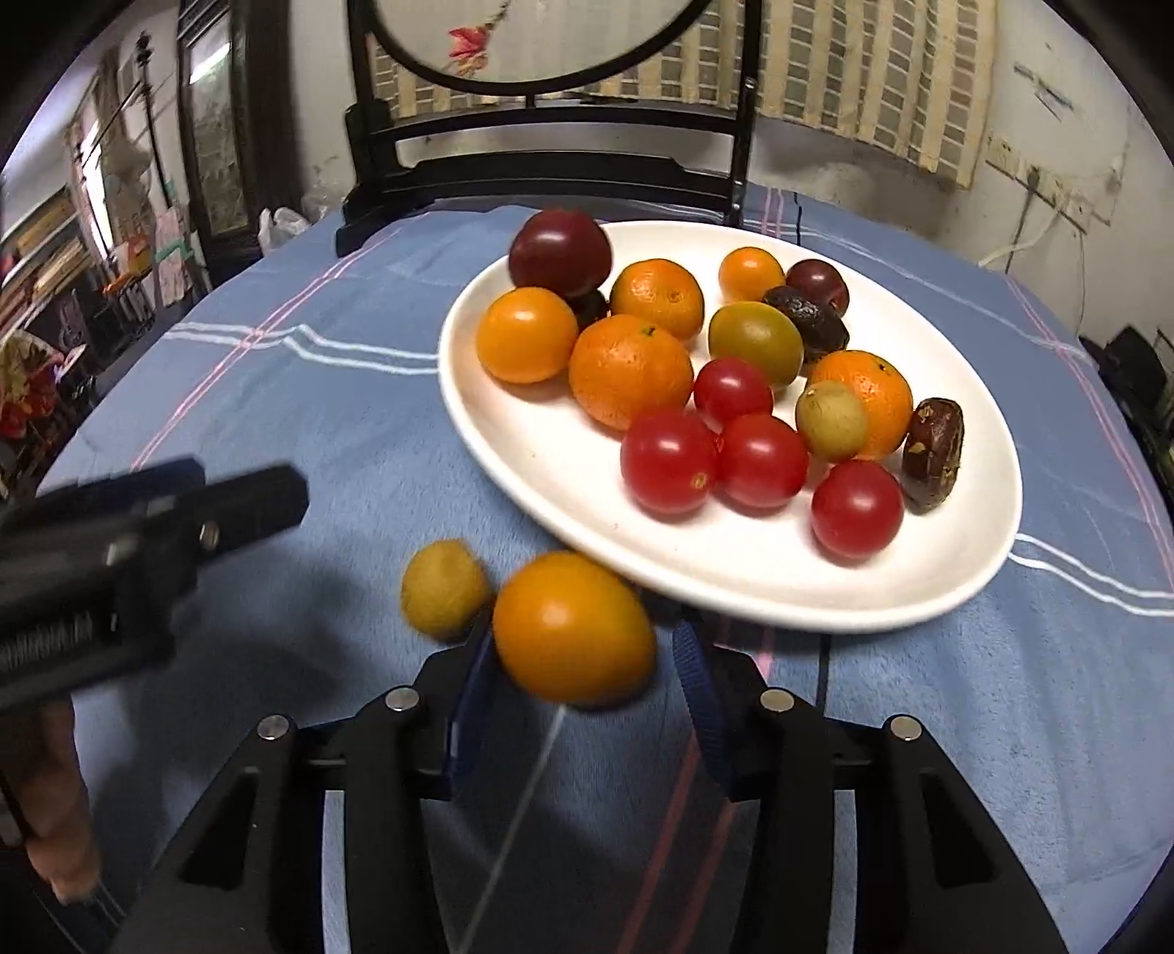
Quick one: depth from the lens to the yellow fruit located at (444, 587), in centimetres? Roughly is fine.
Close to 11 centimeters.
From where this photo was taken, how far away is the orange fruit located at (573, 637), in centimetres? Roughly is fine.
Close to 10 centimeters.
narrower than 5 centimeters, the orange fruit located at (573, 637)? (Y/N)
Y
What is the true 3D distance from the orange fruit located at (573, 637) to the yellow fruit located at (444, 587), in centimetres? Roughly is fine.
~4 centimeters
